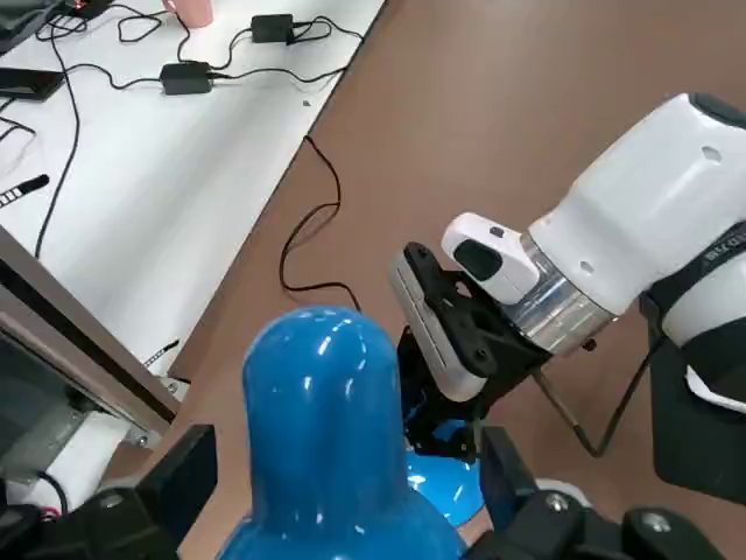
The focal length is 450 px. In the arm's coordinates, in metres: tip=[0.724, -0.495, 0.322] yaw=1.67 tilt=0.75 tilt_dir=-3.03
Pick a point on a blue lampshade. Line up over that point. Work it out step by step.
Blue lampshade: at (326, 408)
Spot straight below the gripper: (351, 432)
Offset right in the image ≈ -0.005 m
Offset up in the image ≈ -0.001 m
Image right, in the arm's axes = (cos(yaw), sin(yaw)) = (cos(1.67), sin(1.67)) = (-0.099, 0.995)
Image up, in the arm's axes = (-sin(yaw), cos(yaw)) = (-0.995, -0.099)
Move = offset right · image right + offset up · image up = -0.005 · (-0.099, 0.995) + (-0.001) · (-0.995, -0.099) = (0.001, -0.005) m
Target = tip + move = (0.724, -0.495) + (0.001, -0.005) = (0.725, -0.500) m
Distance to move = √(0.001² + (-0.005)²) = 0.005 m
Lined up already (within 0.02 m)? 0.005 < 0.02, so yes
